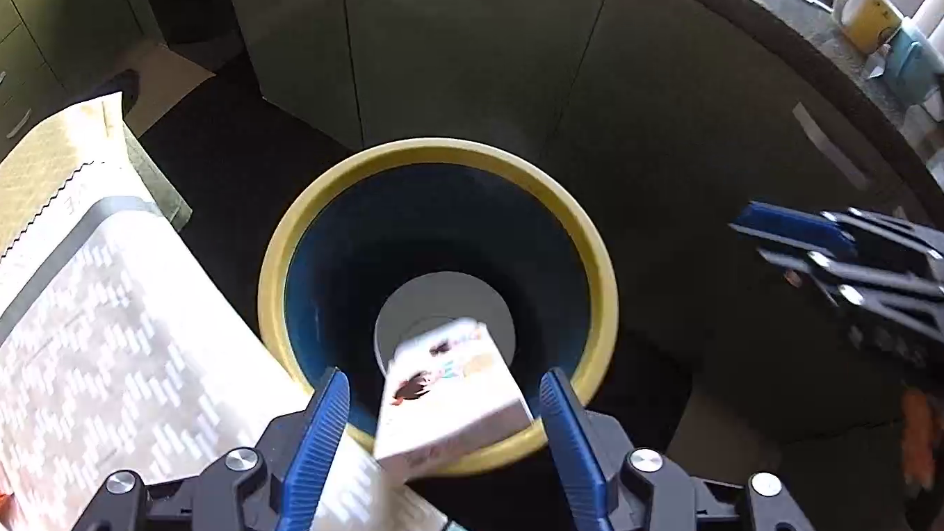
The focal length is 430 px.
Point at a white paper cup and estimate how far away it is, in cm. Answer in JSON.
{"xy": [441, 301], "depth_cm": 38.7}
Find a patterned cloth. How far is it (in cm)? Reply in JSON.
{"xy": [101, 346], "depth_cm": 18.6}
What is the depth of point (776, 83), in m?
0.30
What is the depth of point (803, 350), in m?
0.54
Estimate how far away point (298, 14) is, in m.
0.69
